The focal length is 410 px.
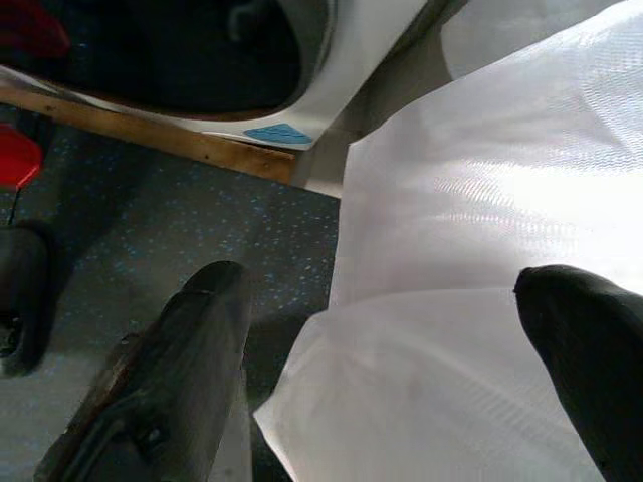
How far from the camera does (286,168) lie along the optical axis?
671mm

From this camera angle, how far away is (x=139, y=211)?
0.58 meters

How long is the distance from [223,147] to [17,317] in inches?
14.35

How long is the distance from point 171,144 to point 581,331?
2.120 feet

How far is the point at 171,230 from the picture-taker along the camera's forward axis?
1.961ft

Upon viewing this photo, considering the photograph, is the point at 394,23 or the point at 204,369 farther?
the point at 394,23

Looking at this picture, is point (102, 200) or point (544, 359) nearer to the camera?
point (544, 359)

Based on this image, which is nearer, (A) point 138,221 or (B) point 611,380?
(B) point 611,380

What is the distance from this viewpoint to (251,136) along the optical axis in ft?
2.02

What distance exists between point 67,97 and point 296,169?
344 millimetres

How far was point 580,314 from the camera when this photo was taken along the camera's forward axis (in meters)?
0.08

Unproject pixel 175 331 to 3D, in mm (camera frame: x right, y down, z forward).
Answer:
(-24, 16, 66)

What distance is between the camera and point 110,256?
0.57 metres

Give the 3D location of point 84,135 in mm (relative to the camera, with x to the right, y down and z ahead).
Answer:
(-336, -143, 571)

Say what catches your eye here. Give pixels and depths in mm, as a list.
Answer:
- speckled floor [162, 260]: 595 mm

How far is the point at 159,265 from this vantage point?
1.949 feet

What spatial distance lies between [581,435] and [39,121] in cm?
69.0

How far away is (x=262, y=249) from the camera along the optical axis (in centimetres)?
62.3
